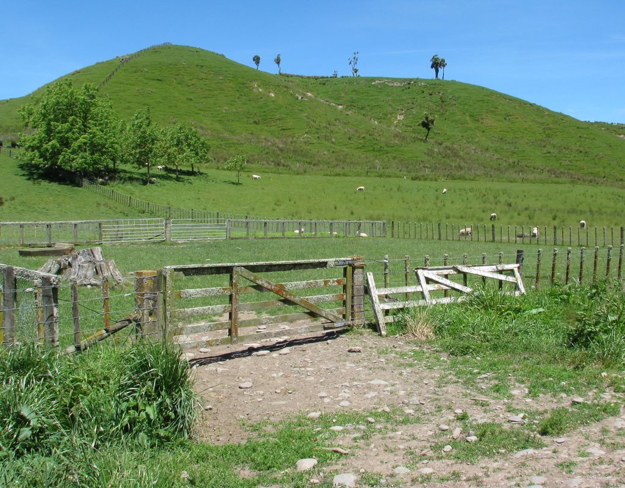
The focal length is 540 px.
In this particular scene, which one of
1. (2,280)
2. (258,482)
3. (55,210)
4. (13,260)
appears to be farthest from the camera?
(55,210)

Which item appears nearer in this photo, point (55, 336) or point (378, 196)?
point (55, 336)

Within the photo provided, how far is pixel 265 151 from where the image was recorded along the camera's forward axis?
3049 inches

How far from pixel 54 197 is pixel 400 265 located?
35938 mm

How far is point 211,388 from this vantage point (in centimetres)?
712

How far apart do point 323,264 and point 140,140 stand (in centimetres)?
4797

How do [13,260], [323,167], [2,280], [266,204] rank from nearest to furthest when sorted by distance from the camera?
[2,280] → [13,260] → [266,204] → [323,167]

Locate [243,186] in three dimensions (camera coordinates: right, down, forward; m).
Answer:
(-7.14, -5.91, 56.06)

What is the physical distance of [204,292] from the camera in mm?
7980

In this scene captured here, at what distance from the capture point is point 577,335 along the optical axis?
27.9ft

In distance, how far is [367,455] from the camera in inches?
199

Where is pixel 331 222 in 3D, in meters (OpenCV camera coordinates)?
(1.23, -1.45, 35.91)

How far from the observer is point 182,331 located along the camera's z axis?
7.56 m

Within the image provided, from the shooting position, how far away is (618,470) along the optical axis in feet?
14.7

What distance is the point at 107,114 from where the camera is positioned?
5259 centimetres

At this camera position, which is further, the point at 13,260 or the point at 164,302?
the point at 13,260

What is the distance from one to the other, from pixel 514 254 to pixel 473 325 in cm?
1563

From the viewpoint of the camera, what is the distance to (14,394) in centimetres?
492

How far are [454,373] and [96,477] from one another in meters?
4.94

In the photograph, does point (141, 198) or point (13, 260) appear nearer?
point (13, 260)

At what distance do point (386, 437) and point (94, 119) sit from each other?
51.6 meters

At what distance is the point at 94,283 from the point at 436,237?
27766mm

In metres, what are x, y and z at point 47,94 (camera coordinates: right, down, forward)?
(-24.35, -13.73, 49.97)
